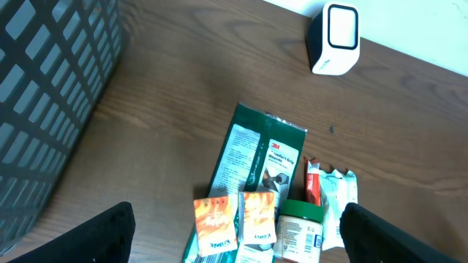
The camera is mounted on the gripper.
**Suppose the barcode at pixel [309, 237] was the goal and the gripper had been traveling to the right as the camera sees it. Has it stopped short or overshot?
A. overshot
B. stopped short**
B

**Treated as a south-up map, would the barcode at pixel [309, 237] lie to the north of the green packet at pixel [256, 166]?
A. no
B. yes**
B

**If the photo were read like a map with north at the top, which of the barcode at pixel [309, 237] or the green packet at pixel [256, 166] would be further north?
A. the green packet
B. the barcode**
A

**Stitching this image onto the left end of a panorama, would the barcode at pixel [309, 237] sit nearer the stitch line than the far edge?
A. no
B. yes**
B

